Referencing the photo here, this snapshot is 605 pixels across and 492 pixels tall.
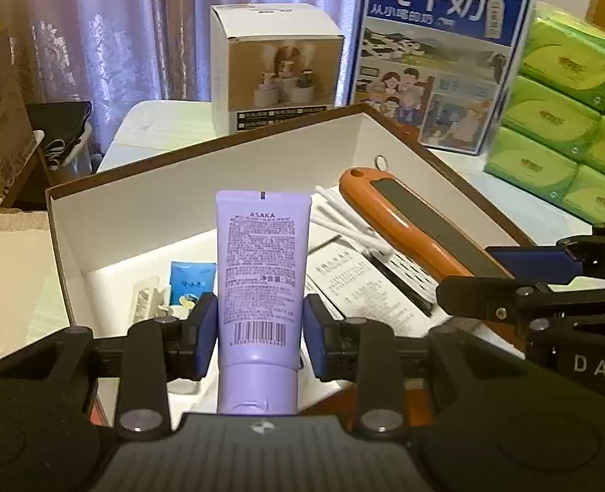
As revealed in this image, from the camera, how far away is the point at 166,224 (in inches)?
15.39

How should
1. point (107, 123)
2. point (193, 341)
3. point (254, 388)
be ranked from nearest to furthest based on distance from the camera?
point (193, 341) → point (254, 388) → point (107, 123)

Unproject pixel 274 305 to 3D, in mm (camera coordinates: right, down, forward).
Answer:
(-10, 22, 150)

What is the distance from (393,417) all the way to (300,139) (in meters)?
0.37

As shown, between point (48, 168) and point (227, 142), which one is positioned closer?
point (227, 142)

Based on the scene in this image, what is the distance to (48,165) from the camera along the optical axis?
3.851ft

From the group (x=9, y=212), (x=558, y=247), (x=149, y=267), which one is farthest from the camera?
(x=9, y=212)

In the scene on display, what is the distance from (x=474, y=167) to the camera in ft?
1.88

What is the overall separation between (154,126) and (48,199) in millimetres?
305

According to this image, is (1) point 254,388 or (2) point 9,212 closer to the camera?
(1) point 254,388

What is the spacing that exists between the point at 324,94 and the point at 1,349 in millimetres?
668

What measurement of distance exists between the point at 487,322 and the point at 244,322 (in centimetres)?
10.0

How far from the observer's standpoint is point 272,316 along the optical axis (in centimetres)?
14.7

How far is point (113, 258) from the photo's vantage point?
38.3 centimetres

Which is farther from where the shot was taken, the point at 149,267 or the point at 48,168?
the point at 48,168

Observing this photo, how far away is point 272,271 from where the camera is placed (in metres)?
0.16

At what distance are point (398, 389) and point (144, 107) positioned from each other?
0.63 metres

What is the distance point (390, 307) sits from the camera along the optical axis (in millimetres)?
356

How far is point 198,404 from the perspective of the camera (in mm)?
304

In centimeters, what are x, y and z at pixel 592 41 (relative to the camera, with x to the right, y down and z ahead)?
(36.4, -23.2, 36.2)

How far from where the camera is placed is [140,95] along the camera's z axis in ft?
4.70

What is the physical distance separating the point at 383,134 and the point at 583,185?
12.75 inches

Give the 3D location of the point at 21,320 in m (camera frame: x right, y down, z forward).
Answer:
(-0.498, 0.149, 0.607)
